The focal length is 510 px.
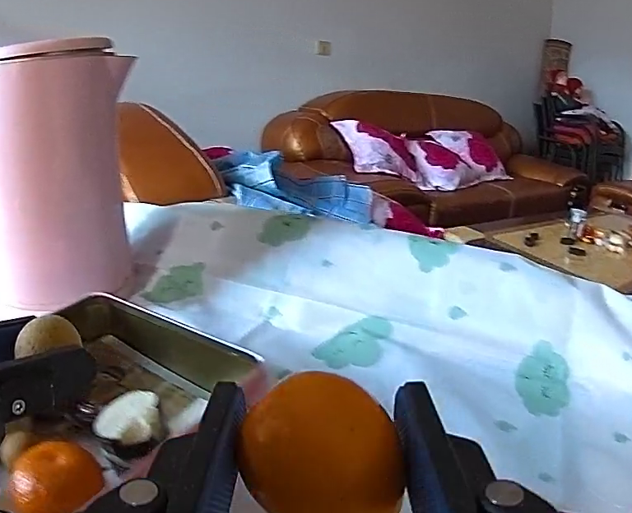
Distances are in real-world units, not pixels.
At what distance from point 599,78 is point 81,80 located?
4.508m

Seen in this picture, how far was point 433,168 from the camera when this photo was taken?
102.69 inches

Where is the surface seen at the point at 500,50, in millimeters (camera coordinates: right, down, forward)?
(1498, -1679, 3674)

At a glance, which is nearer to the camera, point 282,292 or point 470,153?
point 282,292

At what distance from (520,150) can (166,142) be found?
9.728 ft

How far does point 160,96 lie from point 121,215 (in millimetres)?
2229

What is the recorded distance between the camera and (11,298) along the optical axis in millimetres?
372

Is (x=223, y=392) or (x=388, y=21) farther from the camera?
(x=388, y=21)

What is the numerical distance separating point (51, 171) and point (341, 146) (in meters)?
2.288

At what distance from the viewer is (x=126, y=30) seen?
86.36 inches

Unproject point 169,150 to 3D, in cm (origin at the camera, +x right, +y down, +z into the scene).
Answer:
(-40.9, -29.8, 134.9)

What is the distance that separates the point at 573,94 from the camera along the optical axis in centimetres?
368.4

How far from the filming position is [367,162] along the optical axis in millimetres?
2433

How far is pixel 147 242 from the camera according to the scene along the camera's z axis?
1.600ft

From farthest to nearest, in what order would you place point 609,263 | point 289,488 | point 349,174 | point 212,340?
point 349,174, point 609,263, point 212,340, point 289,488

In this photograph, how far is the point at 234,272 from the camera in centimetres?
44.1

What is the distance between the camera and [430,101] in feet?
10.363

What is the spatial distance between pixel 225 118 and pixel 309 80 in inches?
22.58

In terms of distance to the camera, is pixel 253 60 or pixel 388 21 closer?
pixel 253 60

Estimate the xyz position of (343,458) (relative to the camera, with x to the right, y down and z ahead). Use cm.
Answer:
(0.5, 3.9, 9.3)

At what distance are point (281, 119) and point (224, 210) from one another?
235.6cm

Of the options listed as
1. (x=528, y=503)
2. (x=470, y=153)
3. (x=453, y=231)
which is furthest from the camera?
(x=470, y=153)

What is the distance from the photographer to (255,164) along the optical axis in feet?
4.826
